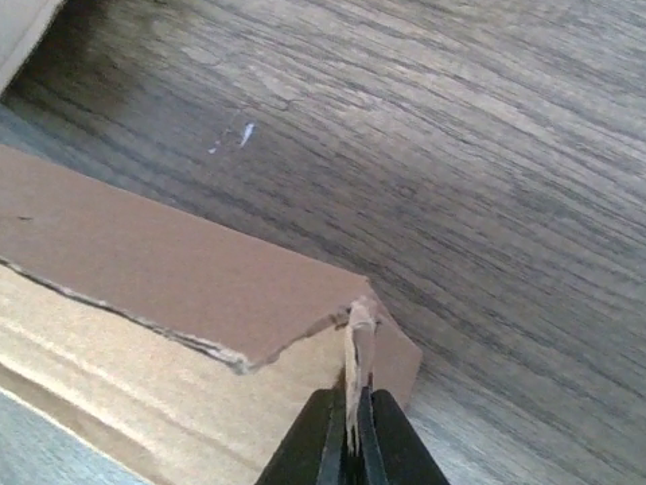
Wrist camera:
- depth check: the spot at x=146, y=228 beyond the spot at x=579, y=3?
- No
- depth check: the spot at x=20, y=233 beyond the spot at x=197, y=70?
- No
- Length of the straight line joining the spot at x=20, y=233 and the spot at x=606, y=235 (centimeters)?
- 18.8 cm
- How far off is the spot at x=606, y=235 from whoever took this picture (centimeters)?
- 19.0 cm
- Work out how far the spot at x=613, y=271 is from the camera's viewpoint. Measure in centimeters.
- 18.6 cm
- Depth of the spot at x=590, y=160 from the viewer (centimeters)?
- 19.7 cm
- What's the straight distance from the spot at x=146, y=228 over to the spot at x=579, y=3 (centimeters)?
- 19.6 cm
